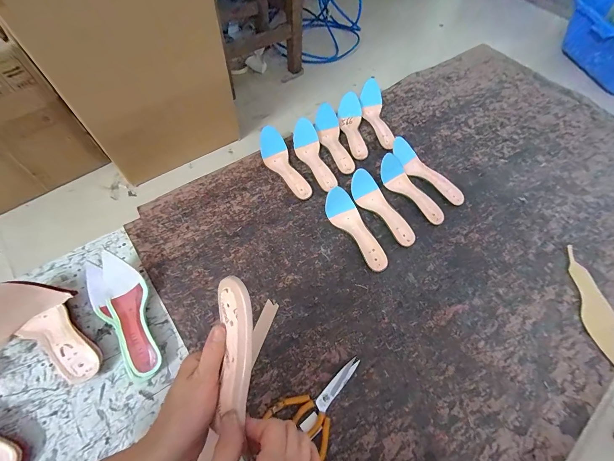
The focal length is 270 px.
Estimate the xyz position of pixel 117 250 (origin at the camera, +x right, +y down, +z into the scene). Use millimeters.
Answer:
(-427, 44, 609)

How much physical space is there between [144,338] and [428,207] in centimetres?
70.7

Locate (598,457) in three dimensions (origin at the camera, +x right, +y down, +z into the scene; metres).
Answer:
(0.510, 0.398, 0.474)

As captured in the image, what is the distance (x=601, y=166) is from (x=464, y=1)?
1.46 meters

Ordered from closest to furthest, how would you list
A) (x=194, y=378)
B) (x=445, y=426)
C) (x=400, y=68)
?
(x=194, y=378) → (x=445, y=426) → (x=400, y=68)

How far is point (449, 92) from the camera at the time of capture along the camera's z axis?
98.1 centimetres

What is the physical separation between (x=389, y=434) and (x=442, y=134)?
2.690 ft

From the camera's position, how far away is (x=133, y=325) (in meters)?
0.52

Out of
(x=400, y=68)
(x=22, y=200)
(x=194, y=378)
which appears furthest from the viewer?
(x=400, y=68)

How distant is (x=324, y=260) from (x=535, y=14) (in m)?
2.14

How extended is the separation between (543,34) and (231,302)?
7.845ft

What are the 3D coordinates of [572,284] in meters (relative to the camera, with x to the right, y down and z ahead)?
(0.622, 0.128, 0.635)

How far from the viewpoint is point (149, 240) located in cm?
62.6

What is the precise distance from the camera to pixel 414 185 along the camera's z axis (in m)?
0.74

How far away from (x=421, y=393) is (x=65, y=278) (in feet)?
2.49

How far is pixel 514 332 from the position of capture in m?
0.57

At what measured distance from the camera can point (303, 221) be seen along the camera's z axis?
2.218ft

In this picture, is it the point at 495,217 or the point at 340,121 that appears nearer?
the point at 495,217

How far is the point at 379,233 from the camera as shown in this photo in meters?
0.67

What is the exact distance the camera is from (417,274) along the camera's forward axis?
623 mm

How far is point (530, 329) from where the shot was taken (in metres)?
0.58

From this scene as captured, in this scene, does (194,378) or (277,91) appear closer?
(194,378)

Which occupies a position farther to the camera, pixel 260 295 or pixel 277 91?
pixel 277 91
